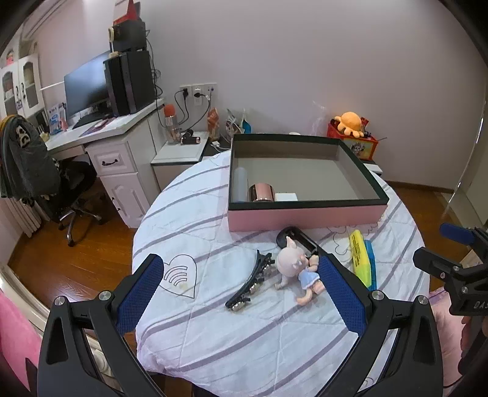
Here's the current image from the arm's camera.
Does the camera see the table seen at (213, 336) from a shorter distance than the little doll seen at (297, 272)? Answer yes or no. yes
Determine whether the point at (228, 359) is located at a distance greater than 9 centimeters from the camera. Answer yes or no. yes
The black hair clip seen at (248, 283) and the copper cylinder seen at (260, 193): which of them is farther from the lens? the copper cylinder
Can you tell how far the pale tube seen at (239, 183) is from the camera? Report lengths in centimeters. 33.5 centimeters
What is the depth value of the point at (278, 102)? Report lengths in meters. 1.079 meters
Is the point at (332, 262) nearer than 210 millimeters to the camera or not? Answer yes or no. yes
